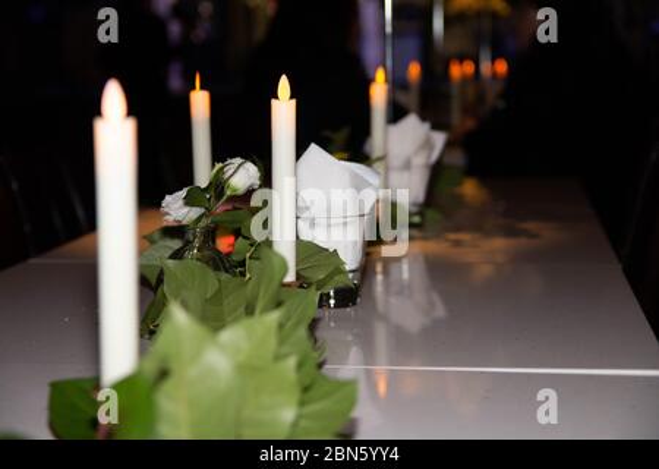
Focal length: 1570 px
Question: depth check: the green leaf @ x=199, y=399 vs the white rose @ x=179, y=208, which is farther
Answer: Farther: the white rose

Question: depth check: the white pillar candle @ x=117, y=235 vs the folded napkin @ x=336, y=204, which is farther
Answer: Farther: the folded napkin

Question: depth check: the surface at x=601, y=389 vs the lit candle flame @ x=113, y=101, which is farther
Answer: Farther: the surface at x=601, y=389

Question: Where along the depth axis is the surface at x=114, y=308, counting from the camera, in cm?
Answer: Approximately 122.8 centimeters.

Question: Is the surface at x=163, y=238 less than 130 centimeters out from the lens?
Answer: No

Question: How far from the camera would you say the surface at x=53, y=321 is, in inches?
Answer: Its depth is about 81.9 inches.

